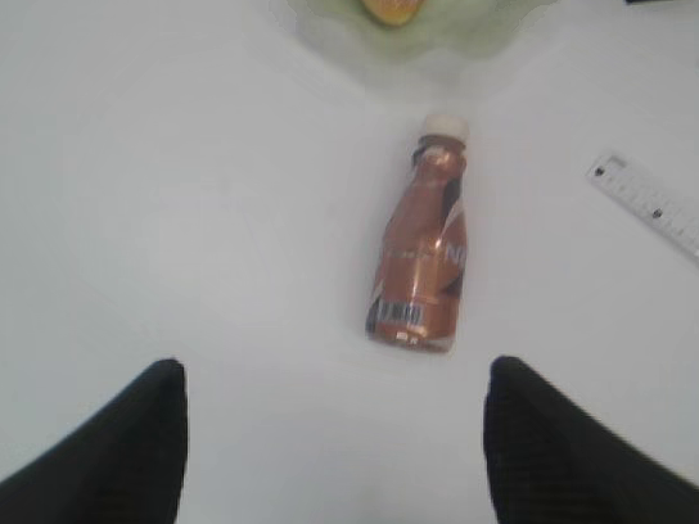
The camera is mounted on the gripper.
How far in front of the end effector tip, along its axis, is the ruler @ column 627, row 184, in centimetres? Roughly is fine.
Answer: 35
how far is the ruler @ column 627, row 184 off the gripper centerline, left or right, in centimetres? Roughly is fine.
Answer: right 22
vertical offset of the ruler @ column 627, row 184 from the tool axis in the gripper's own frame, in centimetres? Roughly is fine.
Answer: down 6
